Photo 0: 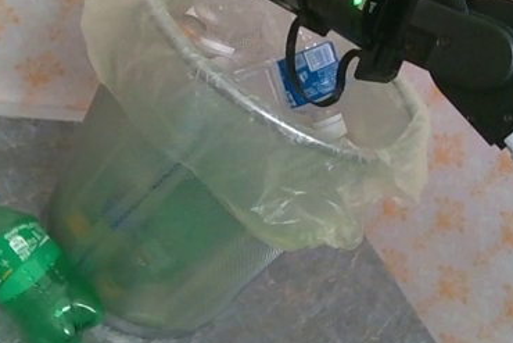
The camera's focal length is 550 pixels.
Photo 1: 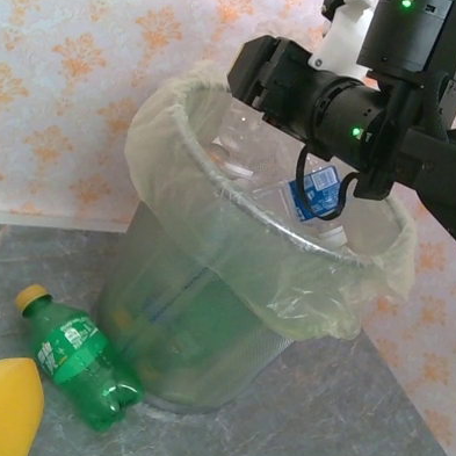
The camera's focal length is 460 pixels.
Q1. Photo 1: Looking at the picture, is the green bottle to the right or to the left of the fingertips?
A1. left

